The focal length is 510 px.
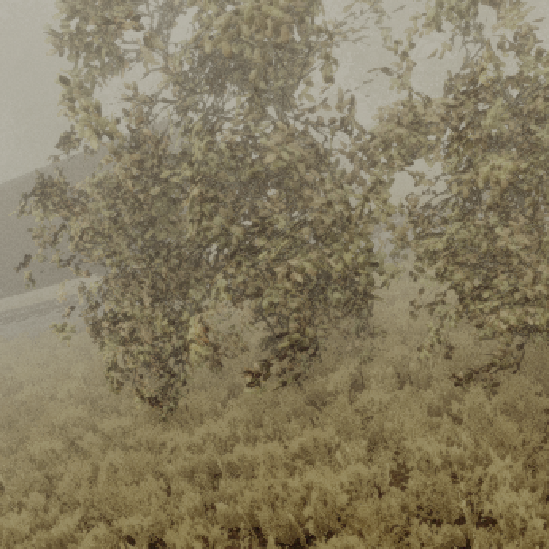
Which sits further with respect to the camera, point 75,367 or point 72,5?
point 75,367

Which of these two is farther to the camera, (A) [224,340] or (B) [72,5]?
(A) [224,340]

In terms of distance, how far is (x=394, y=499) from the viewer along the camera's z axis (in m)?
4.97

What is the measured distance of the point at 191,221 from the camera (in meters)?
6.30

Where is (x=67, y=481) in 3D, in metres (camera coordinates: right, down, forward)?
(-2.80, 2.80, 6.21)

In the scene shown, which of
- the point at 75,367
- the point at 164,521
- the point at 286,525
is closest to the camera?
the point at 286,525

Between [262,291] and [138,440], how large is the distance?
312 cm

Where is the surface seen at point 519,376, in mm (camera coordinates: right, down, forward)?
(2900, 1286, 6485)

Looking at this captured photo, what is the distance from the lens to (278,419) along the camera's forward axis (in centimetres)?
683

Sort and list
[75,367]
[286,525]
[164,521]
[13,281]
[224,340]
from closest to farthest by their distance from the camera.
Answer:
[286,525]
[164,521]
[224,340]
[75,367]
[13,281]

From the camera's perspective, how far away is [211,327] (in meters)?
6.69

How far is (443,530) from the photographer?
444cm

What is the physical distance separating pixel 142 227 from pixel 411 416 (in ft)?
14.8

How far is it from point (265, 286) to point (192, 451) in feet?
8.14

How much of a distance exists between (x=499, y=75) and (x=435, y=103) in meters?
0.84

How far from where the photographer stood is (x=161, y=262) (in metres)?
8.06

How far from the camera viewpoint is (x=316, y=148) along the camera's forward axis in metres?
6.55

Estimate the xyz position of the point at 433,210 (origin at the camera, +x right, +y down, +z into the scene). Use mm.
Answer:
(1855, -702, 6657)

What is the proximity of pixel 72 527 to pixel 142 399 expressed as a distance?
1938 millimetres

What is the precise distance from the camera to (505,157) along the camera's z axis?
5.56 meters

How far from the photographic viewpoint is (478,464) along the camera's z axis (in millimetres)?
4889

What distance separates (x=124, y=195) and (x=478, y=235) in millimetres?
4520

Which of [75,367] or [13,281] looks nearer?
[75,367]
